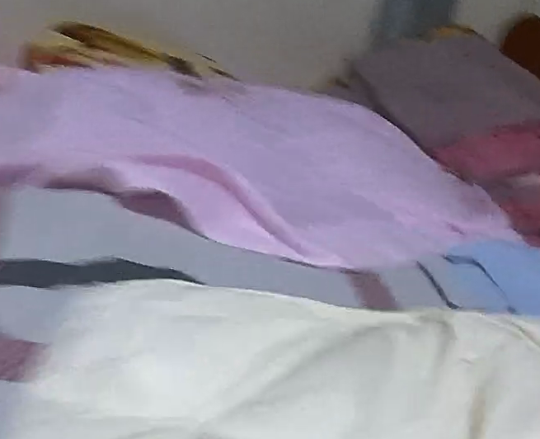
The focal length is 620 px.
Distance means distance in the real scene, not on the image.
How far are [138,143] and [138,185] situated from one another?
0.11m

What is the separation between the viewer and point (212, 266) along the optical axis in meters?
0.32

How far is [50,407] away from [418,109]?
1.31 m

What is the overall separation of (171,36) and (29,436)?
147.0 centimetres

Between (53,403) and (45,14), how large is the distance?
139.6cm

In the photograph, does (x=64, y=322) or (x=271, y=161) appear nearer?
(x=64, y=322)

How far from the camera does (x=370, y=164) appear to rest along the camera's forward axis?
62.0cm

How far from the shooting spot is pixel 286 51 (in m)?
1.68

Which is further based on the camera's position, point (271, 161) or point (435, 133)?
point (435, 133)

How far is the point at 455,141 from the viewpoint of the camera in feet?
4.30

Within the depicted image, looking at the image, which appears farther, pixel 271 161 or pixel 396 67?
pixel 396 67

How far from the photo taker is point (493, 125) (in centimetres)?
132.5

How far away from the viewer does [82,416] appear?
20.5 centimetres

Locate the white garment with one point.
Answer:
(406, 413)

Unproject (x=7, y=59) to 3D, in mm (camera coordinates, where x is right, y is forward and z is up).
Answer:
(-610, 1383, 413)

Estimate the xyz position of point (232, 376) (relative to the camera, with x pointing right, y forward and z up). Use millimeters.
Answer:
(-14, 232, -60)

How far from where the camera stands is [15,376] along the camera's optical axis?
22.1 centimetres

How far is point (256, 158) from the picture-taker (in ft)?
1.66
